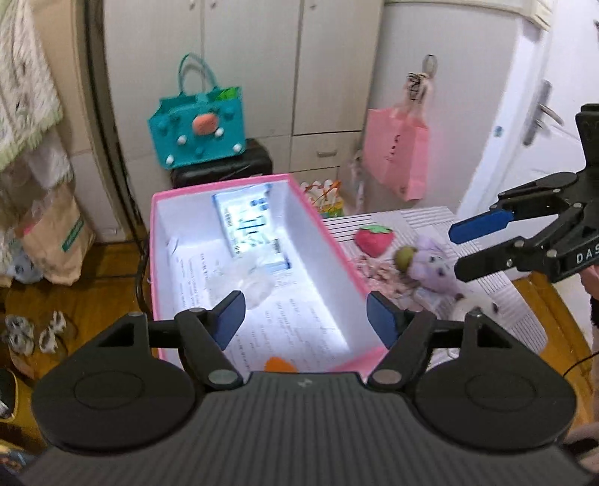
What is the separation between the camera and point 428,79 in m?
0.75

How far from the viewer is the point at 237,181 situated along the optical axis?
379mm

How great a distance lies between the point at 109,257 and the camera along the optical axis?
1.16 meters

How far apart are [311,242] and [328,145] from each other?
947mm

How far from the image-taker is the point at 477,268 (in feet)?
0.48

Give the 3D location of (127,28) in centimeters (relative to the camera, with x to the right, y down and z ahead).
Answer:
(-56.6, -65.9, 58.3)

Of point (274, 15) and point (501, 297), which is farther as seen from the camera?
point (274, 15)

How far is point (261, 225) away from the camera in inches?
15.01

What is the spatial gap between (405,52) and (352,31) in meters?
0.22

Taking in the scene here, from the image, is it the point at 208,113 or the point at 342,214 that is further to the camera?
the point at 342,214

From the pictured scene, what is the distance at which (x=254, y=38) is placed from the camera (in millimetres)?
790

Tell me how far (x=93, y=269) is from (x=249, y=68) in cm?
116.2

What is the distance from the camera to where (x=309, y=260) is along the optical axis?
1.281ft

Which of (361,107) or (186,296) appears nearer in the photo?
(186,296)

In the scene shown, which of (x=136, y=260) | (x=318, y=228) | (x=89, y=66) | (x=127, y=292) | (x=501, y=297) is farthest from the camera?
(x=136, y=260)

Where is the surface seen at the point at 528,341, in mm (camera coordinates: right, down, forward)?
(385, 188, 329)

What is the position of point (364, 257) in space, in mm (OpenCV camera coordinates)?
(98, 41, 433)

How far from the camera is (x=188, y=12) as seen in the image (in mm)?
638

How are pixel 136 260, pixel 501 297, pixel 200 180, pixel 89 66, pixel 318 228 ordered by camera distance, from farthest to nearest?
pixel 136 260
pixel 200 180
pixel 89 66
pixel 501 297
pixel 318 228

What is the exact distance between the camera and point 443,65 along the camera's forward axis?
26.81 inches

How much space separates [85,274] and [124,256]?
0.24m

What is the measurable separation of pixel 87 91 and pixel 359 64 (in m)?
1.12

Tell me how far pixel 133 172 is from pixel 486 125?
47.90 inches
